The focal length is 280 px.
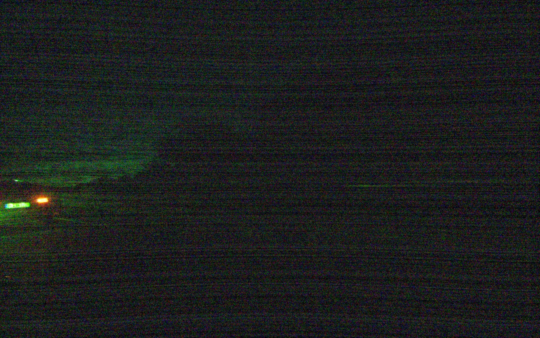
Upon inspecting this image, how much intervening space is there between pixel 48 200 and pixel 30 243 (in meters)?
1.71

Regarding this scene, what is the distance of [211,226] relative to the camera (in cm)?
823

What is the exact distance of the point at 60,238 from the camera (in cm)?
688

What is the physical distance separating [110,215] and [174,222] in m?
3.36

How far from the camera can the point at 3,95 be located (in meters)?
40.9

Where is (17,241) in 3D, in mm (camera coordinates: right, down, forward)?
(-6027, 1545, 6577)

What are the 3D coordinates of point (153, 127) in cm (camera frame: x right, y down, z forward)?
(-1118, -428, 2642)

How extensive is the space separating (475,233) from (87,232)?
10.9m

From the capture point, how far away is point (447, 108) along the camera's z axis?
28517 mm

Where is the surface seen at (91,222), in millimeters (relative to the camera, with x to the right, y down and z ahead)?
(-5994, 1572, 9265)

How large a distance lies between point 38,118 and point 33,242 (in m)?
36.3

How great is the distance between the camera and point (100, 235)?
287 inches

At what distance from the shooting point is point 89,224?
9.00 m

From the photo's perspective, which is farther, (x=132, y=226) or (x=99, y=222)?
(x=99, y=222)

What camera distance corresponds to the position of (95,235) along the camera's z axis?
23.7 ft

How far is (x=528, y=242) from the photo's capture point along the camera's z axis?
23.3 ft

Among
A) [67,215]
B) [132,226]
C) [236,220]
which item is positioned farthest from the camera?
[67,215]

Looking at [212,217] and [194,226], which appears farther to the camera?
[194,226]

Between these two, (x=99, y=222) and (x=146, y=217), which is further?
(x=146, y=217)

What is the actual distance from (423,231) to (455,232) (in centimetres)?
80

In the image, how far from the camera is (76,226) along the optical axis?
859 cm

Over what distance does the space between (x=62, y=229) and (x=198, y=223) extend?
402 cm

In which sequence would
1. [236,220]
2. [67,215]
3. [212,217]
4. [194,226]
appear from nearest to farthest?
[236,220]
[212,217]
[194,226]
[67,215]
